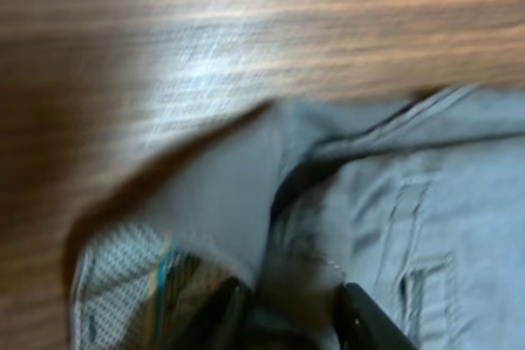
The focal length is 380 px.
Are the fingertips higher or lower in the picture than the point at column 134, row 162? In the picture, the fingertips appear lower than the point at column 134, row 162.
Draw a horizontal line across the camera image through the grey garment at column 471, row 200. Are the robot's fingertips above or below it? The robot's fingertips appear below the grey garment at column 471, row 200 in the camera image.
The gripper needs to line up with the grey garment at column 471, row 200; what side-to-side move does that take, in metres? That's 0.07 metres right.
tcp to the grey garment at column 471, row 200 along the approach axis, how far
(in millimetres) Approx. 49 millimetres.
